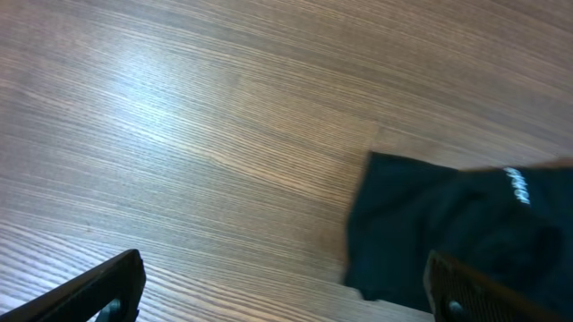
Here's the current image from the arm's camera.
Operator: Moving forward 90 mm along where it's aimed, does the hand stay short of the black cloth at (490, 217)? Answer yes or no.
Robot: Yes
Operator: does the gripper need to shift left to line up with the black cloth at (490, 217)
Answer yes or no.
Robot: No
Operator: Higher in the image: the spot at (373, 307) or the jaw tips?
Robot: The jaw tips
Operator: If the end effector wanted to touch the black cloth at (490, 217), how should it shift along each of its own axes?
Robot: Right 231 mm / down 128 mm / forward 195 mm
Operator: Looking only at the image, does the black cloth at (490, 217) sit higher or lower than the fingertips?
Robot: Higher
